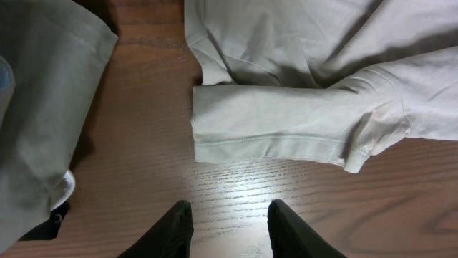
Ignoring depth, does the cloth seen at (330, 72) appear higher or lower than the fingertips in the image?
Higher

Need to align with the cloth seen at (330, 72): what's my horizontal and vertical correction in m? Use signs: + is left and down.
(-0.087, -0.028)

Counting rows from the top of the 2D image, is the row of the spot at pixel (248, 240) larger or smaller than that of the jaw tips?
Larger

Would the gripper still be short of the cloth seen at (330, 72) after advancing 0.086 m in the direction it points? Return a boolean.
True

